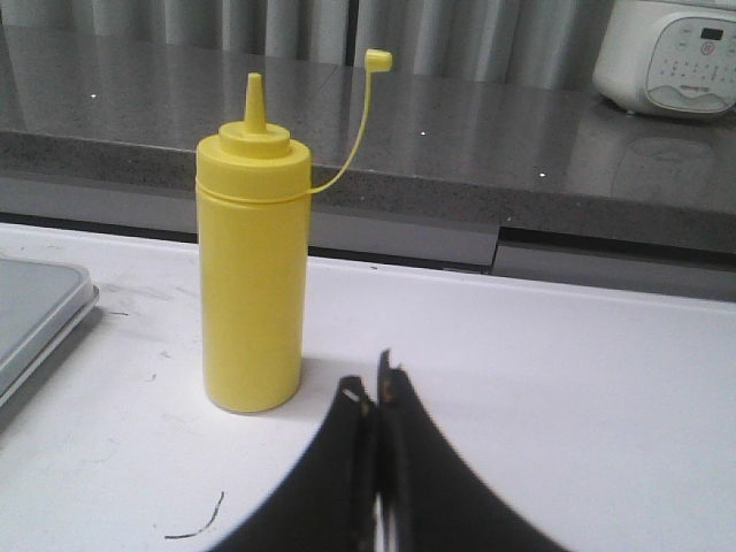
**How far left or right of the fingertips is the bottle near <251, 277>? A rough figure will do.**
It comes to 67 mm left.

**How far is the bottle near <251, 277> in front of your fingers, counting only the direction they point? A rough figure will do.**
Looks like 191 mm.

